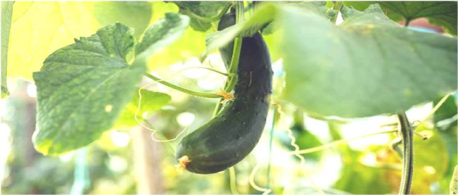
estimated depth of the green leaf near column 363, row 63	0.542 m
the cucumber stem near column 183, row 89 range from camera	0.679 m
depth order the dark green cucumber near column 234, row 114 vs the surface at column 369, row 56 - farther	the dark green cucumber near column 234, row 114
depth to the surface at column 90, row 107	0.585 m
the surface at column 75, row 16 depth (from camera)	0.945 m
3D dist the cucumber stem near column 183, row 89 to the dark green cucumber near column 234, row 114	0.068 m
the green leaf near column 363, row 63–the surface at column 90, row 107 distance	0.202 m
